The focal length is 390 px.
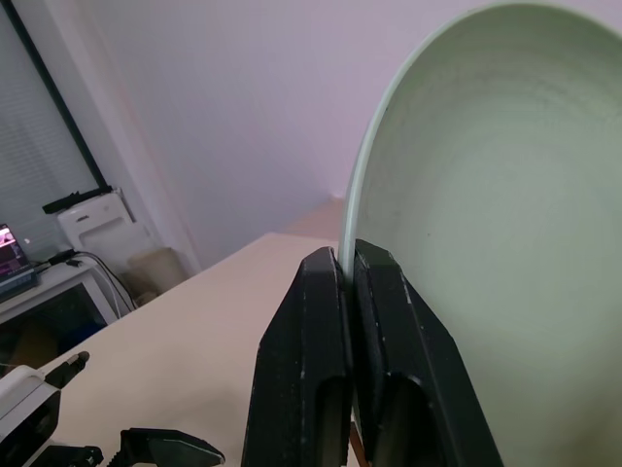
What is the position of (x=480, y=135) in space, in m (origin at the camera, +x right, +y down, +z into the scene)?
(0.061, -0.034, 0.132)

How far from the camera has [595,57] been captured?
0.449 feet

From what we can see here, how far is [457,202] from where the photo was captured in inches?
4.97

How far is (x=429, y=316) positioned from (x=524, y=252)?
0.082 metres

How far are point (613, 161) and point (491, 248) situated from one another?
69mm

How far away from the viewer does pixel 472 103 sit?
0.421 ft

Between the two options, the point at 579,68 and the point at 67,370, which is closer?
the point at 579,68

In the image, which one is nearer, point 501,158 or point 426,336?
point 426,336

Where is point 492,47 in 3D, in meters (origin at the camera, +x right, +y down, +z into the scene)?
(0.059, -0.059, 0.121)

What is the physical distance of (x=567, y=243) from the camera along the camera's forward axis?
0.136 meters

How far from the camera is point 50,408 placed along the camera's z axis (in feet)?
0.635

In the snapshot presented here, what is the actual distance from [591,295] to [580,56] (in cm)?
8.5

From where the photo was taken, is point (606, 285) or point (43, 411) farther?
point (43, 411)

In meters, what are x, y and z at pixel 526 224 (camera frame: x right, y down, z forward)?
(0.077, -0.003, 0.132)

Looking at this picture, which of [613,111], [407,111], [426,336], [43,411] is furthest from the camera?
[43,411]

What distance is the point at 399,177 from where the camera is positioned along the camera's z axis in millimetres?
115

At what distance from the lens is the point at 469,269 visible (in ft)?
0.406

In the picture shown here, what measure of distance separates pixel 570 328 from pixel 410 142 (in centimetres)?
8.5

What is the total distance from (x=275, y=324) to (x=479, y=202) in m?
0.092

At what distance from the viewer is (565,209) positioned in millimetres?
139

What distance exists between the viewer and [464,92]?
4.91 inches

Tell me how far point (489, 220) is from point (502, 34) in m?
0.059

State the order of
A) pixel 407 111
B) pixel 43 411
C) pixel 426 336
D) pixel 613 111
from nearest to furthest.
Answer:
pixel 426 336, pixel 407 111, pixel 613 111, pixel 43 411
